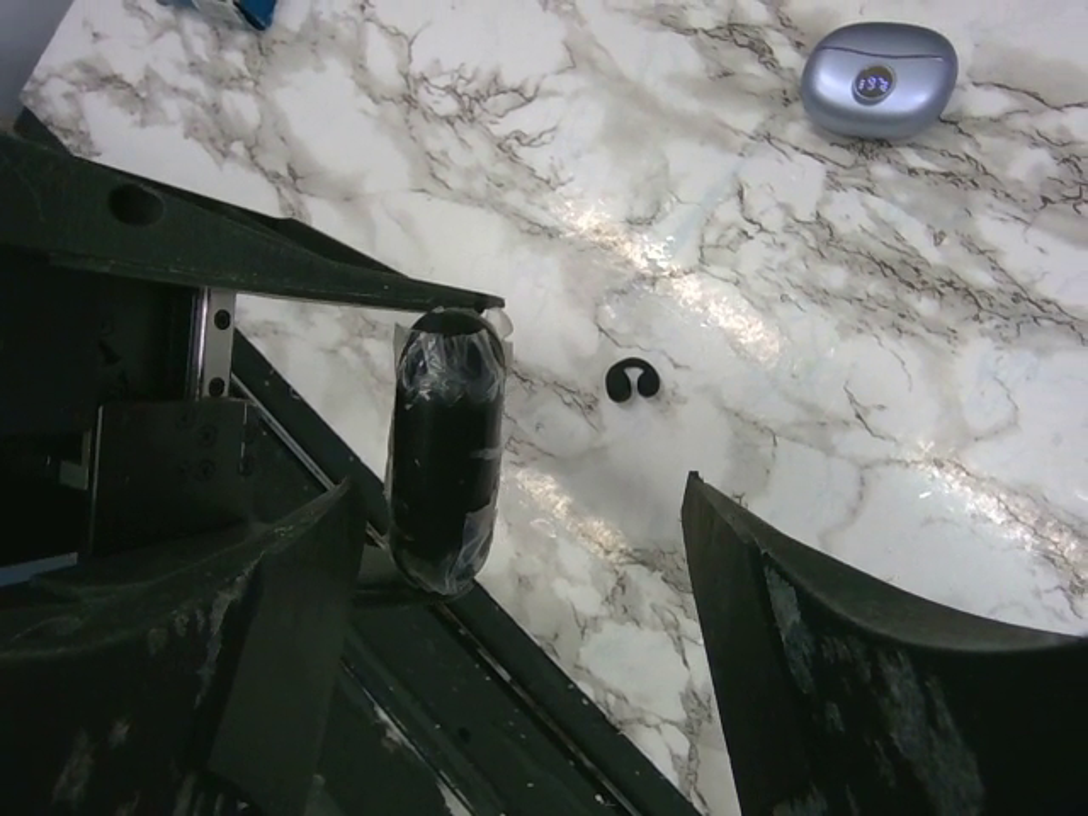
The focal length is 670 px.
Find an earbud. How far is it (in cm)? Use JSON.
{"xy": [617, 381], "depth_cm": 33.5}
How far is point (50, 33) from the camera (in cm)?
53.2
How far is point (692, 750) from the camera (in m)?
0.317
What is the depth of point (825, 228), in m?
0.315
